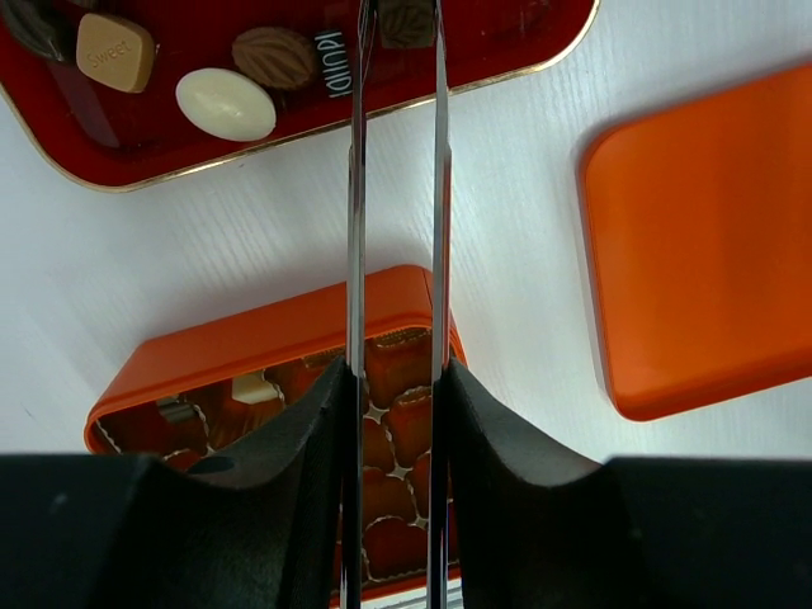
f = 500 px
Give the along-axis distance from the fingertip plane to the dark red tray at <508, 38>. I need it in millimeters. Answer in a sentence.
The axial distance from the jaws to the dark red tray at <508, 38> is 143 mm.
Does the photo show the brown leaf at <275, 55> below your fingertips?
No.
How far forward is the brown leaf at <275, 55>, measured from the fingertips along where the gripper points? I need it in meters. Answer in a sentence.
The approach-axis offset between the TCP and the brown leaf at <275, 55> is 0.12 m.
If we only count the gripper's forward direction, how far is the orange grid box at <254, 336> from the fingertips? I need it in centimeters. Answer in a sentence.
Along the tool axis, the orange grid box at <254, 336> sits beyond the tool tip by 6 cm.
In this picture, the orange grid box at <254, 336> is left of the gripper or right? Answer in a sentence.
The orange grid box at <254, 336> lies to the gripper's left.
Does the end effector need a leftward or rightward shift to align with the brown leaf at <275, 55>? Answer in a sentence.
Horizontally, the brown leaf at <275, 55> is offset from the gripper to the left.
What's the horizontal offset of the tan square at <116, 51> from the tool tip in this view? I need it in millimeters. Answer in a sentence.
The side offset from the fingertips to the tan square at <116, 51> works out to 112 mm to the left.
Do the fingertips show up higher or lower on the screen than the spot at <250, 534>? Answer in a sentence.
In the photo, the fingertips appear higher than the spot at <250, 534>.
